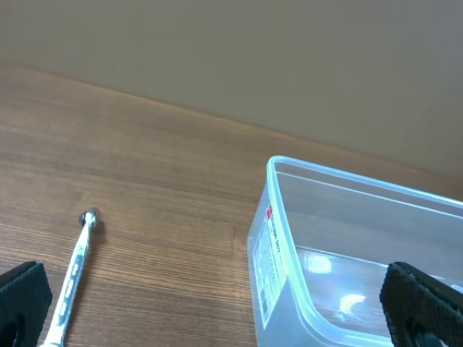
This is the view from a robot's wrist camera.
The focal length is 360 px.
Along the gripper's pointing direction, how far is the fingertip plane from the wrench located at x=76, y=267 in inches? -> 5.2
lateral delta fingertips to the wrench located at x=76, y=267
(Unit: inches) Count right as positive. -> -4.3
